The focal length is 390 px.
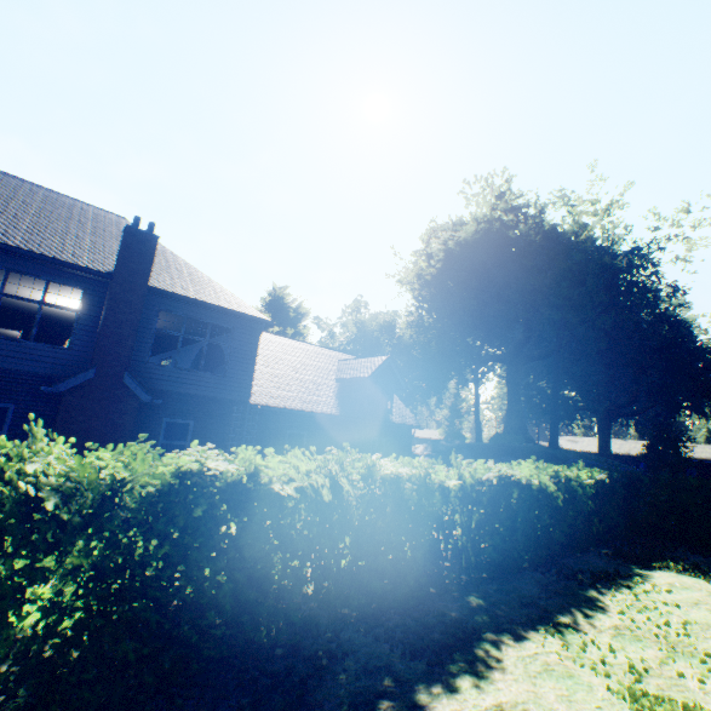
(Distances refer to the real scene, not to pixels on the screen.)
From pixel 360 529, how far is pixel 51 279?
1192cm

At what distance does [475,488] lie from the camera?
872 cm

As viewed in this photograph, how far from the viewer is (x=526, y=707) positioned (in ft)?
14.4

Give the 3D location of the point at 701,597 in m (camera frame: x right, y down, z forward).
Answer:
(7.61, 5.30, 8.64)

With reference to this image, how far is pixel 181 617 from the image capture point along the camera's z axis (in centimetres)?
447

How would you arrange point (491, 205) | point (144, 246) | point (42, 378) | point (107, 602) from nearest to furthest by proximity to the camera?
point (107, 602), point (42, 378), point (144, 246), point (491, 205)

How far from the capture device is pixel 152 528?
4521mm

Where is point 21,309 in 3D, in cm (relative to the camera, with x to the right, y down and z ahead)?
(-1520, -212, 1767)

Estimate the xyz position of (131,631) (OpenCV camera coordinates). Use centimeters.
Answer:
(-232, 286, 414)

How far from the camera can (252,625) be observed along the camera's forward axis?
4745 mm

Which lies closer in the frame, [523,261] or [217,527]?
[217,527]

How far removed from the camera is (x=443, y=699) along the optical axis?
14.5ft

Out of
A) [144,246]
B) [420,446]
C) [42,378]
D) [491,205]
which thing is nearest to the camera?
[42,378]

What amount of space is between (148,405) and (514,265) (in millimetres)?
32519

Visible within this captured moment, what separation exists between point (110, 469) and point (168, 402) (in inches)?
396

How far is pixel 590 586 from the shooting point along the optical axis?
8617mm

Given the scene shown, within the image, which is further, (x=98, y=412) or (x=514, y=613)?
(x=98, y=412)

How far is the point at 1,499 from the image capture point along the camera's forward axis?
375 cm

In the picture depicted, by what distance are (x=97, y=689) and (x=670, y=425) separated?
90.7ft

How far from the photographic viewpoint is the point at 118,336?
12.3 metres

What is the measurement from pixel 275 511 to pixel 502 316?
4057 centimetres

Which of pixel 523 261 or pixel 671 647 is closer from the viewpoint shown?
pixel 671 647

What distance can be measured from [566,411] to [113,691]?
59.6 m
